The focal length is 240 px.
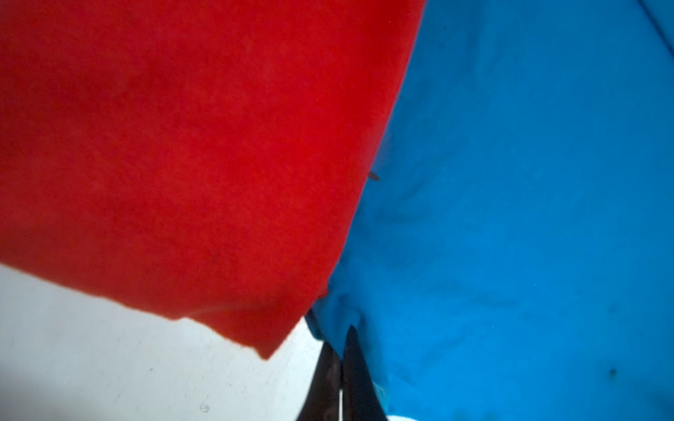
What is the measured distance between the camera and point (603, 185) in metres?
0.14

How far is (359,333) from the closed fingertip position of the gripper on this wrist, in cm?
4.3

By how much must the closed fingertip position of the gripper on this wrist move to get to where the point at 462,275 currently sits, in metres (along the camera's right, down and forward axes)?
(0.070, -0.015, 0.038)

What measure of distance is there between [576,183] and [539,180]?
24mm

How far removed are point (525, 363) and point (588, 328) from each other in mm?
47

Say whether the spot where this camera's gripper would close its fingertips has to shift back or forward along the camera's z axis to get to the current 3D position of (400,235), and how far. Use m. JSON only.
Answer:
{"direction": "forward", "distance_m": 0.032}

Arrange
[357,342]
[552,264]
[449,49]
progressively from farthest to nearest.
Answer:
[552,264] → [449,49] → [357,342]

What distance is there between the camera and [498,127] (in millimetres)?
124

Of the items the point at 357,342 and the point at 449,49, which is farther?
the point at 449,49

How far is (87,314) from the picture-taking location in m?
0.12

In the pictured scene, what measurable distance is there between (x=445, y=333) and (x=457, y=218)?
0.06 m

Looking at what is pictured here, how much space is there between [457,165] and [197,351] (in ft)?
0.55

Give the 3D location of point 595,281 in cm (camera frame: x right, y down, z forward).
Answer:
(15.9, 4.3, 14.5)

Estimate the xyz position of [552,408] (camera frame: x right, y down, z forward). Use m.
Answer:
(0.140, 0.123, 0.154)

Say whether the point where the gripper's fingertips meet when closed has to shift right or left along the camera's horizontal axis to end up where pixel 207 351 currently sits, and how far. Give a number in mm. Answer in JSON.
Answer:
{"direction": "left", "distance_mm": 70}

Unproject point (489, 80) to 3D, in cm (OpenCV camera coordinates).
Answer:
(7.7, -6.0, 12.1)

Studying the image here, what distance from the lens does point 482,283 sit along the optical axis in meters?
0.14

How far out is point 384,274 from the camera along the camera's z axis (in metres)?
0.13

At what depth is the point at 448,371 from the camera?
14.0 cm

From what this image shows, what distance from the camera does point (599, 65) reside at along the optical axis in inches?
5.04

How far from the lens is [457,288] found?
0.437 ft

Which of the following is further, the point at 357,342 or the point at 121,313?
the point at 121,313

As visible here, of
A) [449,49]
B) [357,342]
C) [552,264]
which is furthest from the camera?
[552,264]

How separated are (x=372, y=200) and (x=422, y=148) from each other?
1.40 inches

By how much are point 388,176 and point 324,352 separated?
0.08 m

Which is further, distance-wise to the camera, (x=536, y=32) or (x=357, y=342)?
(x=536, y=32)

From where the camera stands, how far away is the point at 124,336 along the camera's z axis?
0.394 feet
